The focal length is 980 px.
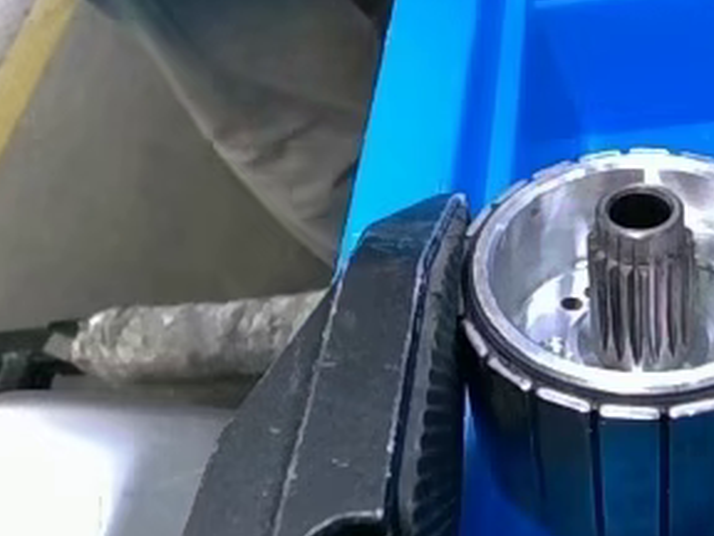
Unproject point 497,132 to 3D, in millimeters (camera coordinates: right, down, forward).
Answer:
(20, -19, 134)

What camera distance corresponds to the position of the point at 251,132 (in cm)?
77.4

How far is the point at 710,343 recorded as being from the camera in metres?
0.08

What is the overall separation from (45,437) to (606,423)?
26.8 cm

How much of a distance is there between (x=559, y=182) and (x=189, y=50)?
0.61 meters

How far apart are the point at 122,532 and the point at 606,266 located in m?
0.26

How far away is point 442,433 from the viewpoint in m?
0.07

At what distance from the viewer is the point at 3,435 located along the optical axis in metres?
0.31

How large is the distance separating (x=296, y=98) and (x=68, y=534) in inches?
20.04

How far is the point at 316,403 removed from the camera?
0.07 m

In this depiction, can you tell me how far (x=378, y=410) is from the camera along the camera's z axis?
6.8 centimetres

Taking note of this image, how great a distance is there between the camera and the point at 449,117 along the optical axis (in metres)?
0.13

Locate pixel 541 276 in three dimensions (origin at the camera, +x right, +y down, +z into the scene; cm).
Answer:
(1.7, 0.1, 9.1)

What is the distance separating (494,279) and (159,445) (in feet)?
0.85

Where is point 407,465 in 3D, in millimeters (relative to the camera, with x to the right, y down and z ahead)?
(4, 13, 66)

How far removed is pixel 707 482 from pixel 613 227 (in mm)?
23

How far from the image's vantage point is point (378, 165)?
0.414ft

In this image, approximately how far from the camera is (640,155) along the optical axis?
0.304ft
